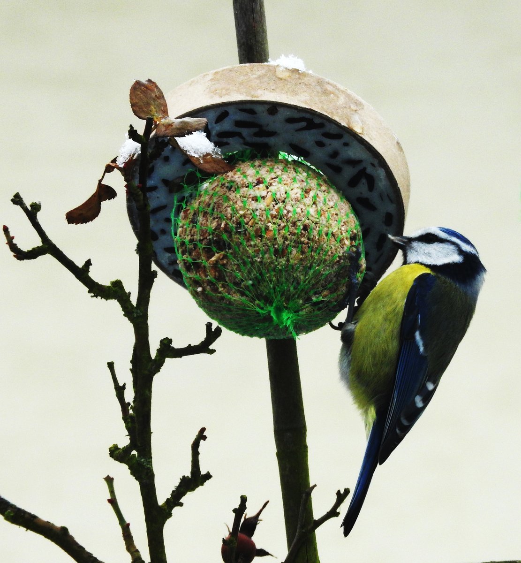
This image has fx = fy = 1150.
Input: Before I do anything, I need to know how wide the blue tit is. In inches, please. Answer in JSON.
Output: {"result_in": 1.6}
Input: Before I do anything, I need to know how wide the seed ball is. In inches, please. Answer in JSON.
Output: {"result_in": 2.5}
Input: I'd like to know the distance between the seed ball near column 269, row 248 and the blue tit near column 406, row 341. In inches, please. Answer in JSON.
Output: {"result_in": 3.7}
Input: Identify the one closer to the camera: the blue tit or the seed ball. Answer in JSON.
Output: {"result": "seed ball"}
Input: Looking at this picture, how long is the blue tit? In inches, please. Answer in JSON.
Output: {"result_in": 4.8}
